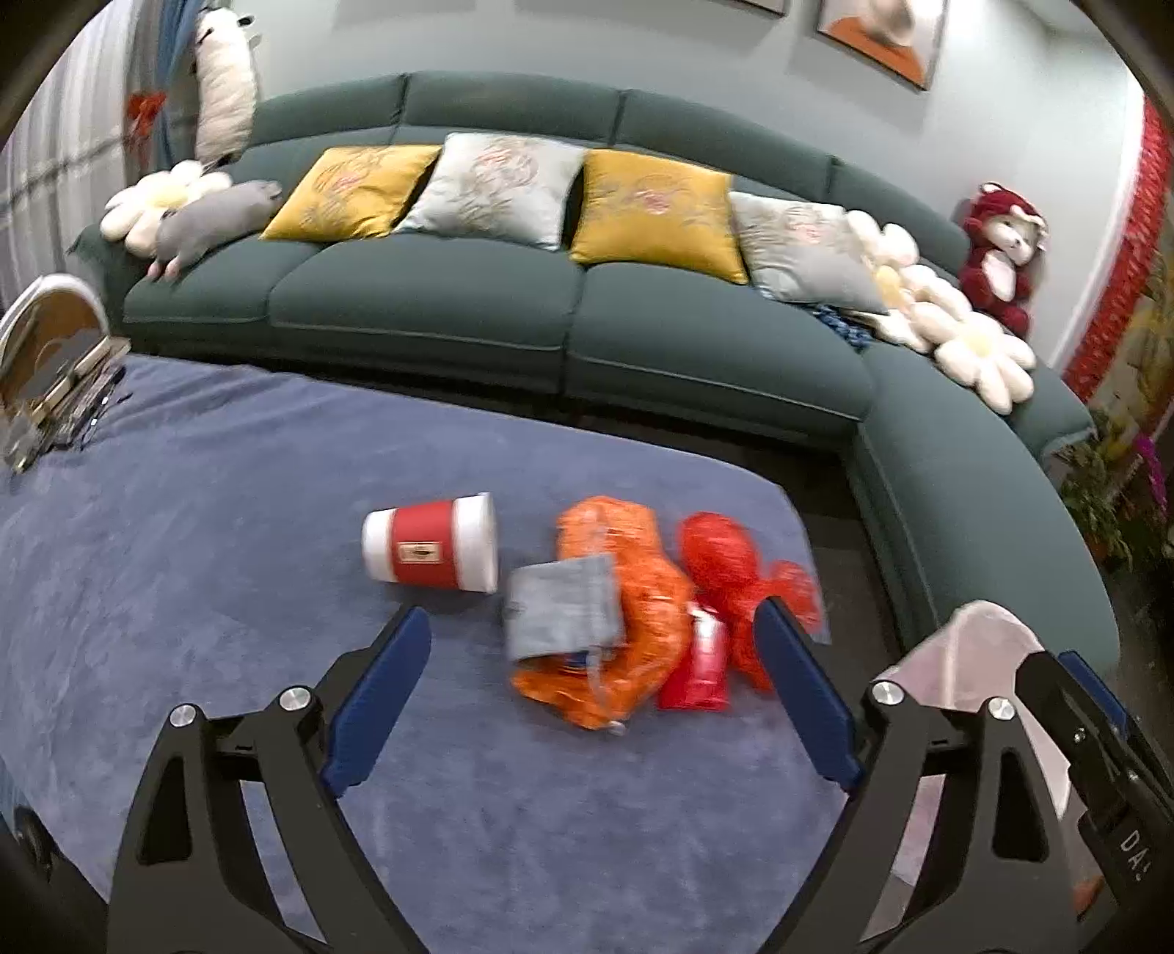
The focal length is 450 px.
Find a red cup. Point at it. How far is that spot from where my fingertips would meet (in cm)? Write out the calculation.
Where the fingertips would meet: pixel (587, 594), depth ≈ 13.1 cm
Red cup: pixel (442, 544), depth ≈ 28.0 cm
Forward = object depth − fingertip depth = 28.0 − 13.1 = 14.9 cm
Right of the fingertips ≈ -9.4 cm
Down from the fingertips ≈ 0.9 cm
Distance = √(forward² + right² + down²) = √(14.9² + (-9.4)² + 0.9²) = 17.6 cm
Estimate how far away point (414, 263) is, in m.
0.869
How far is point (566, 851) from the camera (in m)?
0.201
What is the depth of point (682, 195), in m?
0.993
